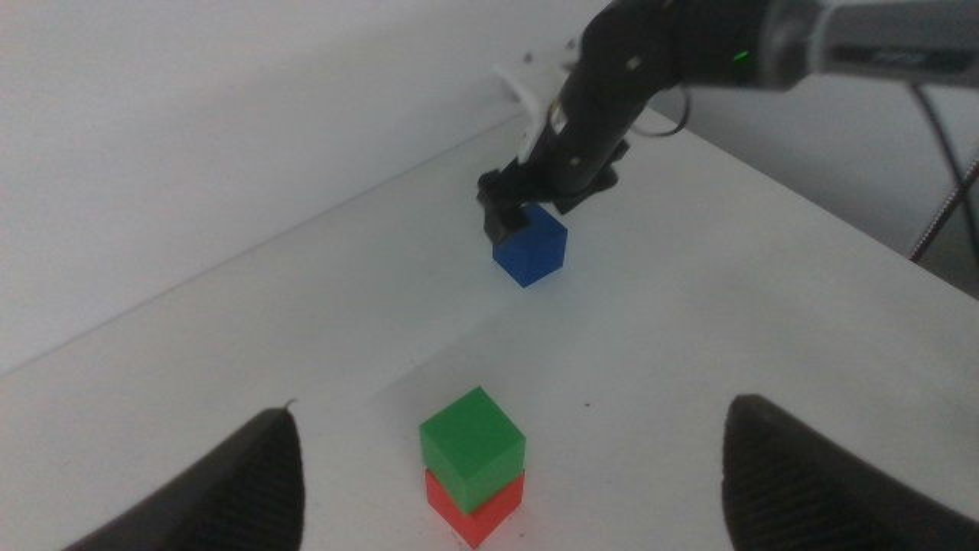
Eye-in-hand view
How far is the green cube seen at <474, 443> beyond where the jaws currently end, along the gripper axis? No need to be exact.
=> about 26 cm
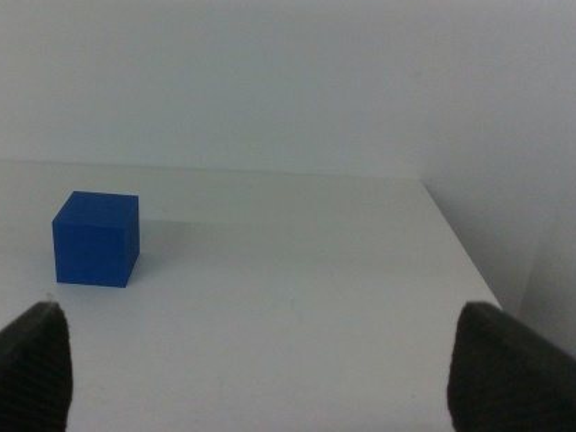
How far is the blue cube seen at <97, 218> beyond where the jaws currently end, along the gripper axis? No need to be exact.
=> about 31 cm
